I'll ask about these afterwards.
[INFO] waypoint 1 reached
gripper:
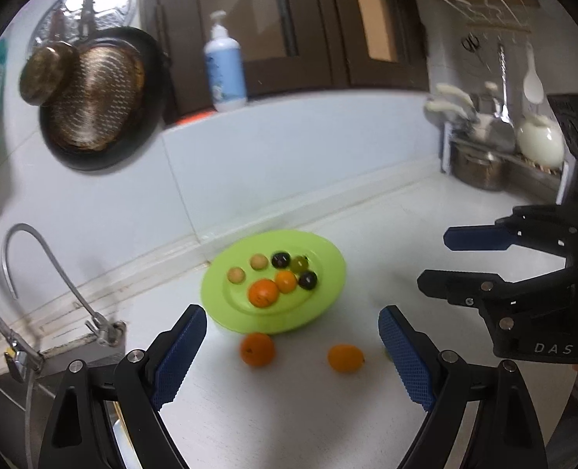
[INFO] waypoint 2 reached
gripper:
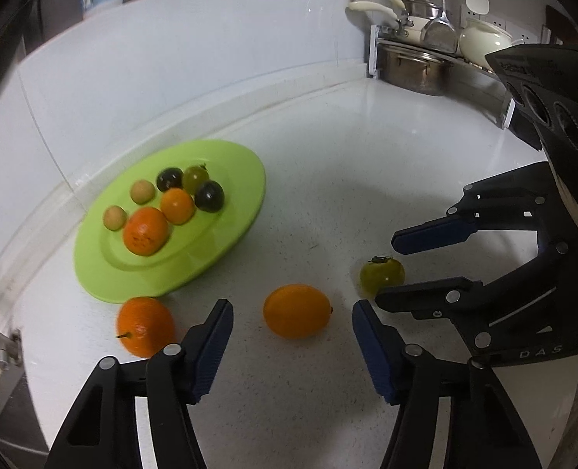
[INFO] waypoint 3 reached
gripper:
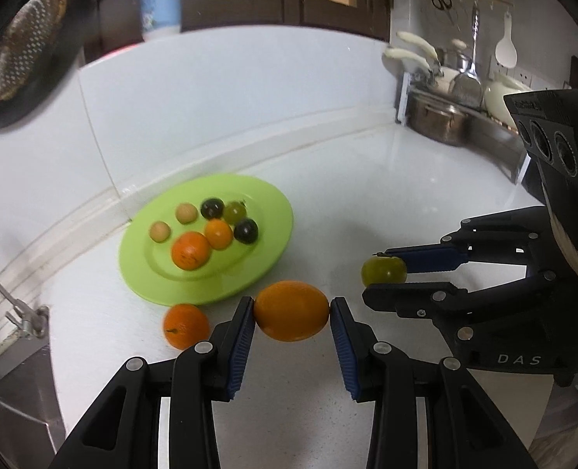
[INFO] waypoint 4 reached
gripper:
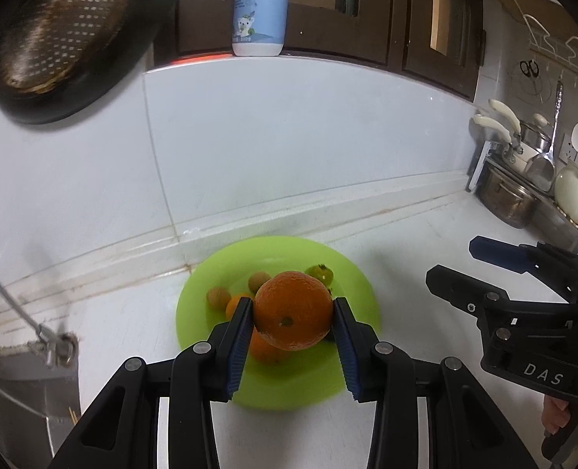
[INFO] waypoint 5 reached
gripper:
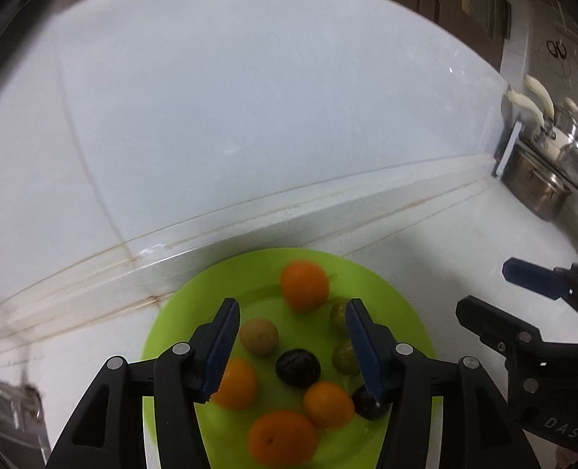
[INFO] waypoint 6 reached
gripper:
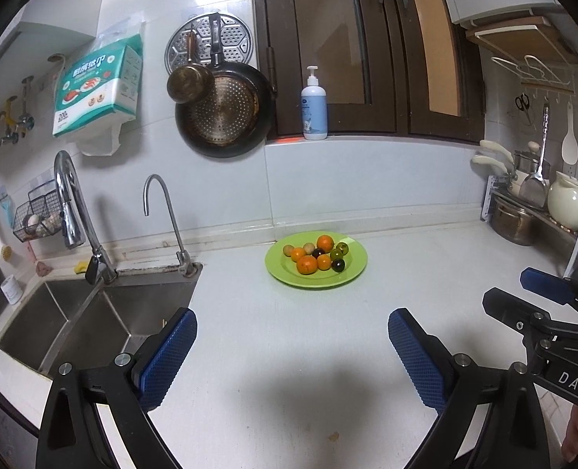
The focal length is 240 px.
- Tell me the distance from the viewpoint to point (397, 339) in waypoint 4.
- Approximately 227 mm
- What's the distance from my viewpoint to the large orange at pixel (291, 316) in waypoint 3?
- Approximately 104 mm
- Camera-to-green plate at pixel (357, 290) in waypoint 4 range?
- Approximately 260 mm
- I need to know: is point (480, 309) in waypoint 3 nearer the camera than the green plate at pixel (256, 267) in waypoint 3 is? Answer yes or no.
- Yes
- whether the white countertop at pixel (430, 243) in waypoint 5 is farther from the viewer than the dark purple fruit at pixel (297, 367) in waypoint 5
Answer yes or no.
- Yes
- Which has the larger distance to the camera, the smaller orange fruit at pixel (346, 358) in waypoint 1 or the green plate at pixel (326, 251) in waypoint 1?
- The green plate
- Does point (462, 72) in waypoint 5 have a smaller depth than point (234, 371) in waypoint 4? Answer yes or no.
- No
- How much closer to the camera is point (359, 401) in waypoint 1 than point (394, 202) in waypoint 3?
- 132 mm
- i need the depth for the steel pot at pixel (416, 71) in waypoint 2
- Approximately 421 mm
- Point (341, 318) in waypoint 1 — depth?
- Approximately 282 mm
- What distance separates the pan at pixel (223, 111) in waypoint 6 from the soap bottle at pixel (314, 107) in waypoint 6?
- Approximately 204 mm
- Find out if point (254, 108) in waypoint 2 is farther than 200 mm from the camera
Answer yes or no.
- Yes
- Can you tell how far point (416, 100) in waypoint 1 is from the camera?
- Approximately 484 mm
